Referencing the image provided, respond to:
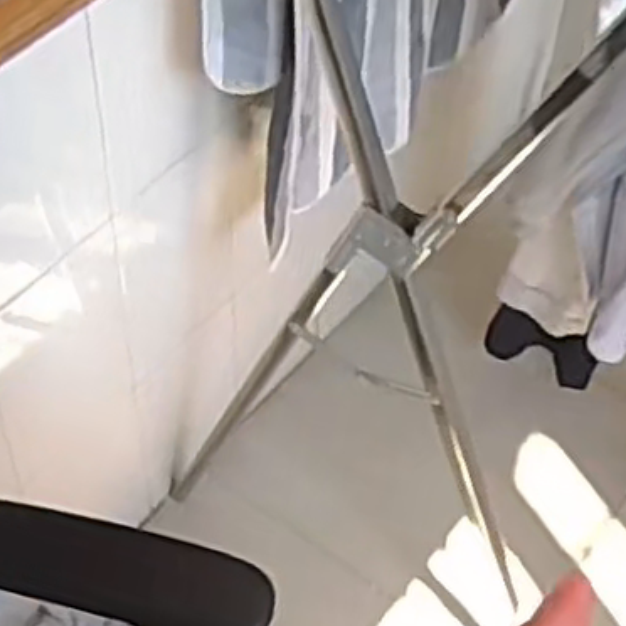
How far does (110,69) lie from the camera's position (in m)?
1.04

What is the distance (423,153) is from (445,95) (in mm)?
91

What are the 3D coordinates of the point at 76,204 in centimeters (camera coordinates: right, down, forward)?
(-33.9, -15.7, 158.8)

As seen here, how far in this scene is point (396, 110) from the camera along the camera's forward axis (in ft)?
4.36

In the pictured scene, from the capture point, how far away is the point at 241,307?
146.0 cm

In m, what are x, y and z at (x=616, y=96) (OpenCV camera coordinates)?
(0.295, -0.214, 1.185)

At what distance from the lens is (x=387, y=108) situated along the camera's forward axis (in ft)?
4.27

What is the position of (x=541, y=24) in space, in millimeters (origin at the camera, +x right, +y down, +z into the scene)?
(326, -421, 1733)

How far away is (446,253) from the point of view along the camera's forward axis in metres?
1.65

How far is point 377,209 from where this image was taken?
1002 millimetres

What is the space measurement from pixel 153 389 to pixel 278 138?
0.39 meters

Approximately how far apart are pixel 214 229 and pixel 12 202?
45.0cm

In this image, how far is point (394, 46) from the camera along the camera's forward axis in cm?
127.2

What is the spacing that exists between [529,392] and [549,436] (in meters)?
0.07

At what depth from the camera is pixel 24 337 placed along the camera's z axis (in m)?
1.60

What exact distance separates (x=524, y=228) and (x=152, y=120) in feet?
1.65

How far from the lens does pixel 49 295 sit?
4.642 feet
